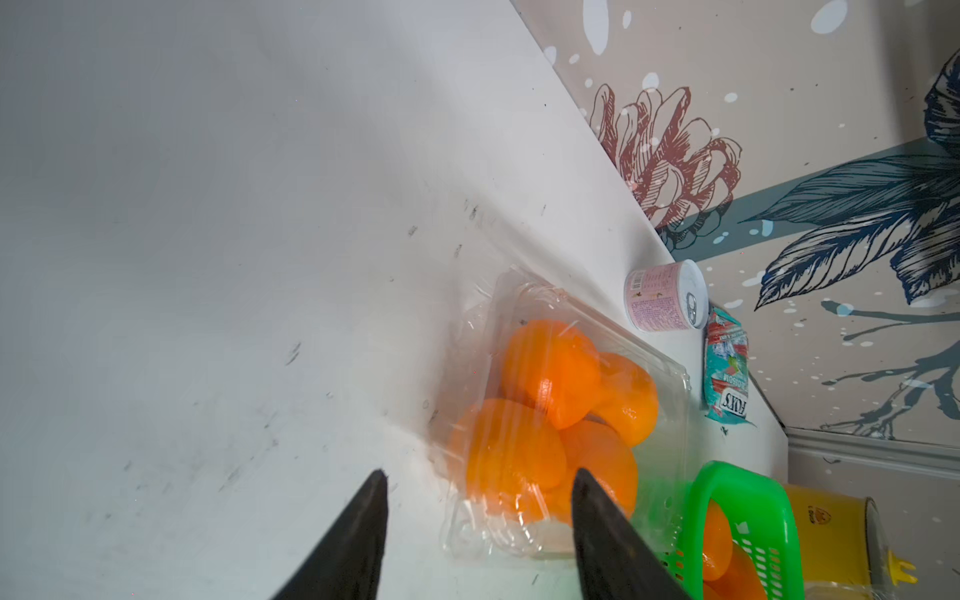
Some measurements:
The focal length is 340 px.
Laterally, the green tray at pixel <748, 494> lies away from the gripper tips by 27.3 cm right.
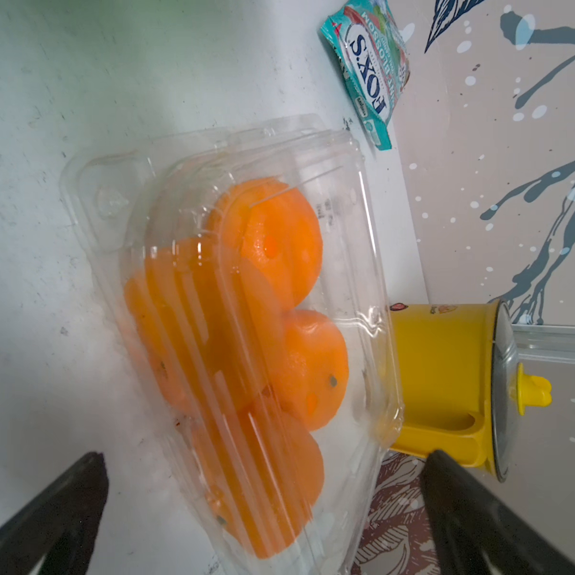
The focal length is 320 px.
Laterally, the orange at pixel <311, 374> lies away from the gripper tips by 2.4 cm right.
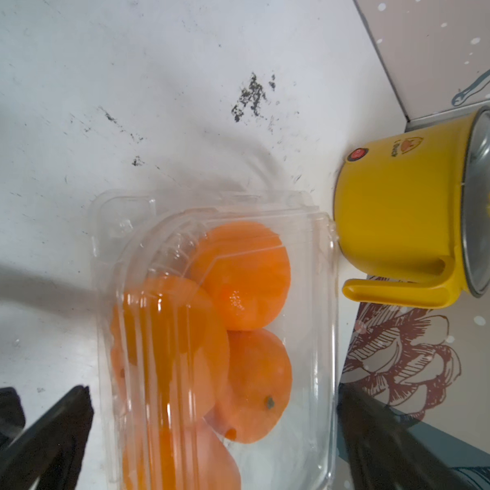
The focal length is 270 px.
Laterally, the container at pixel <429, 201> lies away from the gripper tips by 18.5 cm right.
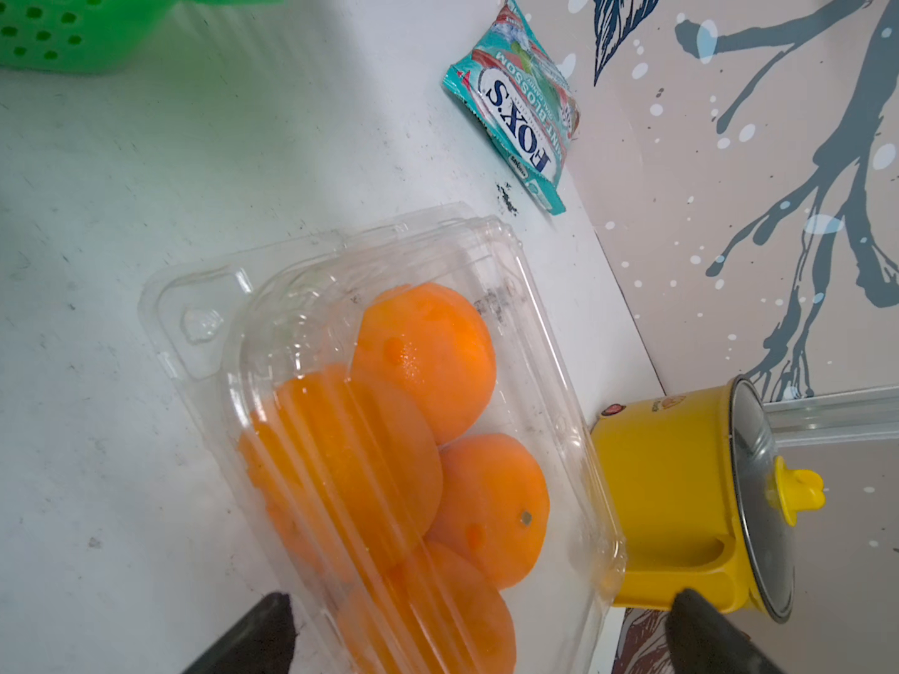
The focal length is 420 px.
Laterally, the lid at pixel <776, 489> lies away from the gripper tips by 21.3 cm right.
